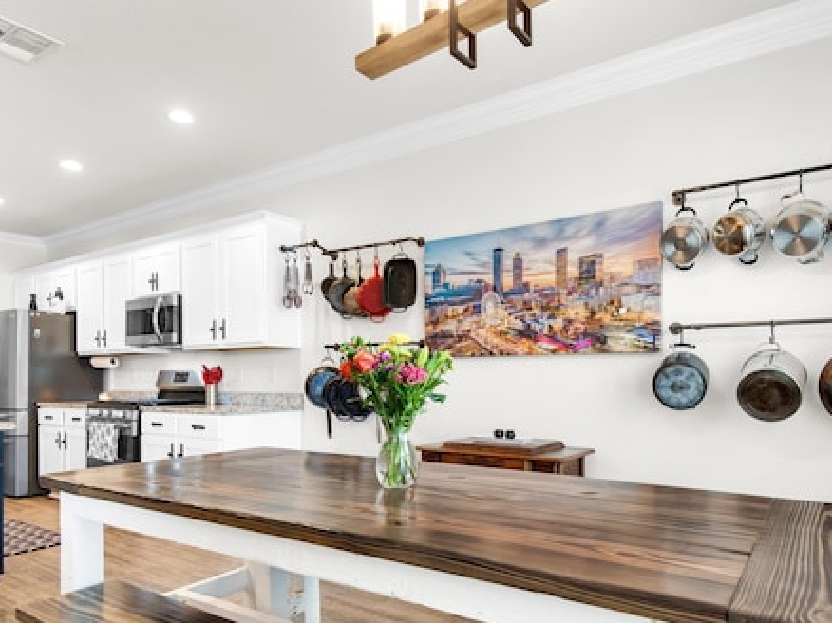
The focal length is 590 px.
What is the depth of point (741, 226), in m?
2.707
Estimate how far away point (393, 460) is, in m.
1.581
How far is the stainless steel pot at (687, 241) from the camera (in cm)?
282.2
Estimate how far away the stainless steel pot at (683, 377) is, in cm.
284.0
